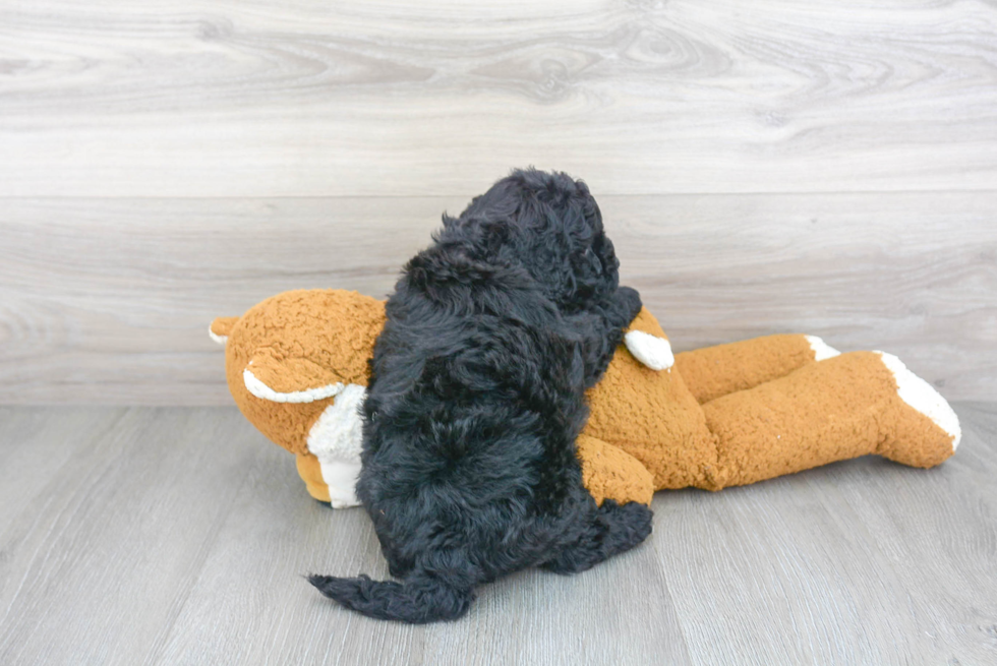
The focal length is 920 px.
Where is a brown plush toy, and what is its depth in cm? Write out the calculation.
Pixel: (628, 402)
Edges: (226, 371), (958, 427)
Size in pixels = sqrt((958 - 226)^2 + (427 - 371)^2) = 734 px
True size ≈ 55.5 cm
Depth = focal length * true size / size in pixels = 920 * 55.5 / 734 = 69.6 cm
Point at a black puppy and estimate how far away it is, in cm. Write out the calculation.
Pixel: (489, 402)
Edges: (437, 618), (547, 176)
Size in pixels = sqrt((547 - 437)^2 + (618 - 176)^2) = 455 px
True size ≈ 29.1 cm
Depth = focal length * true size / size in pixels = 920 * 29.1 / 455 = 58.8 cm
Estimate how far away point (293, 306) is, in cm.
64.8
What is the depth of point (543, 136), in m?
0.79
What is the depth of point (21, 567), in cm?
65.2
